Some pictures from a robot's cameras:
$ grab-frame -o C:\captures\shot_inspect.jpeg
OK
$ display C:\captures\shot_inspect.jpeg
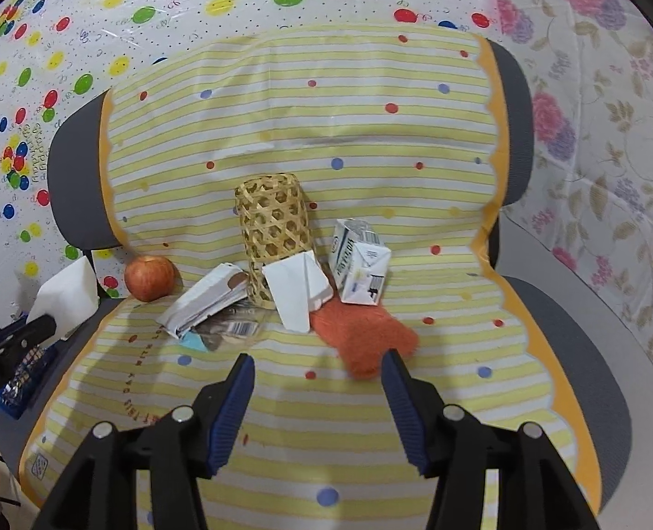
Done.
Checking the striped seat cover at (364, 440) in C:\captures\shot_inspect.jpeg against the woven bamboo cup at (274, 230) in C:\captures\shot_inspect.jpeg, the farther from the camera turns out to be the woven bamboo cup.
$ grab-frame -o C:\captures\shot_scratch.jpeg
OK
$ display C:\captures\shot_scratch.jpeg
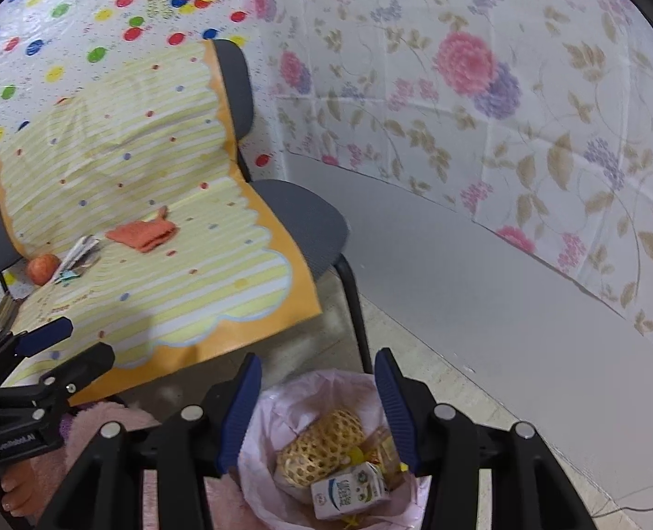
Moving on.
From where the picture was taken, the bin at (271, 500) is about 291 mm away.
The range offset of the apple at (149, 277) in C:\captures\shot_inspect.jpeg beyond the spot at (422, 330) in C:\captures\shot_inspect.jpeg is 74 mm.
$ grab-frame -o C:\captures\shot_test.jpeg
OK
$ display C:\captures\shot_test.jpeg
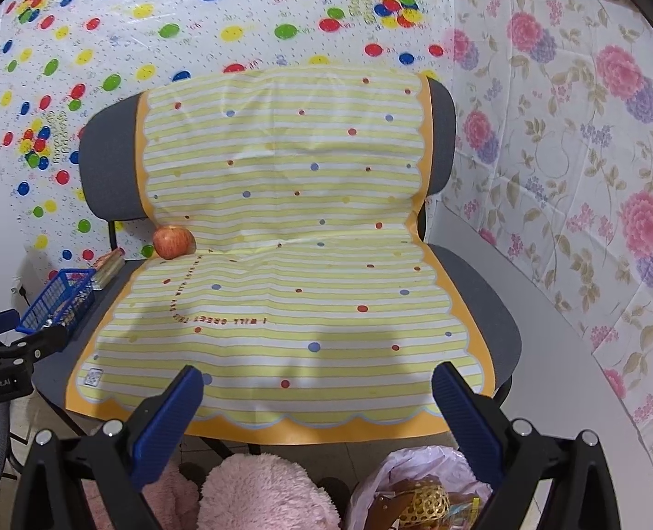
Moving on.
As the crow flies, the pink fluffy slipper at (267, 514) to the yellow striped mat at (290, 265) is 371 mm.
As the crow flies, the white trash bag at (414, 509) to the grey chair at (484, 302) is 367 mm.
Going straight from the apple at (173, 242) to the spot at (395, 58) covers 692 mm.
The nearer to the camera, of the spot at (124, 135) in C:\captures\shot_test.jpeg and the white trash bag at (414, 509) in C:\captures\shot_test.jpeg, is the white trash bag at (414, 509) in C:\captures\shot_test.jpeg.
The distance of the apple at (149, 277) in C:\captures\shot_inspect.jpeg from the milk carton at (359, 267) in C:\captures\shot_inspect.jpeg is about 296 mm.
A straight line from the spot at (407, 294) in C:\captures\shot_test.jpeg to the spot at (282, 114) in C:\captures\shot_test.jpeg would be 373 mm long.
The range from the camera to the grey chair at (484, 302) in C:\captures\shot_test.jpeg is 392 mm.
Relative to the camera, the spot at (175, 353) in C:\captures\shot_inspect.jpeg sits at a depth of 255 mm.
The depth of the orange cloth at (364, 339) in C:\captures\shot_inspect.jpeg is 249 mm.
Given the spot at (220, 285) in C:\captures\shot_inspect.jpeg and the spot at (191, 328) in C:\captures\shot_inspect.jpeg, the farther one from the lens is the spot at (220, 285) in C:\captures\shot_inspect.jpeg.
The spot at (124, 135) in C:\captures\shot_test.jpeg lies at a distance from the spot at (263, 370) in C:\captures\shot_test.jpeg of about 537 mm.
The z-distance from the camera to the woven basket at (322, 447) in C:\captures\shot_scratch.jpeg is 353 mm.
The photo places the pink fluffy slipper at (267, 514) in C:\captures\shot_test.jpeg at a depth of 171 mm.
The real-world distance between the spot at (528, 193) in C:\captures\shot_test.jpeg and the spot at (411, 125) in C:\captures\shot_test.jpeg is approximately 310 mm.
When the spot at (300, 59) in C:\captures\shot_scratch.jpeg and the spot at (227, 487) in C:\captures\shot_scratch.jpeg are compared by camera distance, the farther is the spot at (300, 59) in C:\captures\shot_scratch.jpeg.
